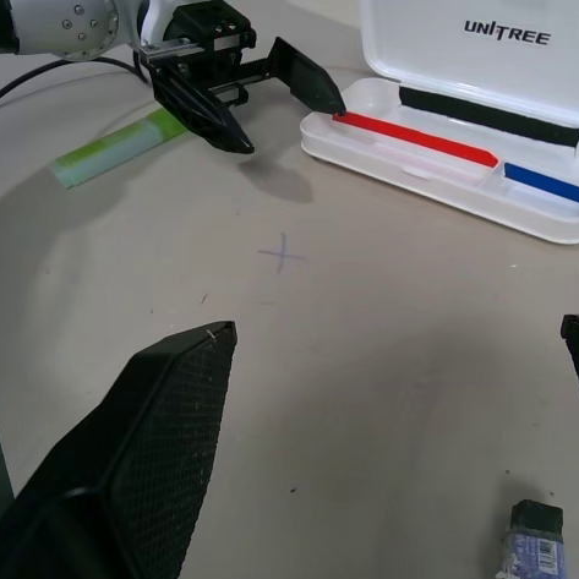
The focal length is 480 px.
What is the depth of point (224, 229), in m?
0.288
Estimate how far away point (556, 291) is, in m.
0.233
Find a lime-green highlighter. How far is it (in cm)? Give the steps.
Position in the image: (160, 127)
Edge pixels: (110, 134), (124, 162)
Size in pixels = sqrt((124 - 110)^2 + (162 - 134)^2) = 31 px
Physical size: about 2.3 cm
Distance = focal length * physical size / size in pixels = 480 * 2.3 / 31 = 35.6 cm
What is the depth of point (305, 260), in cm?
26.6
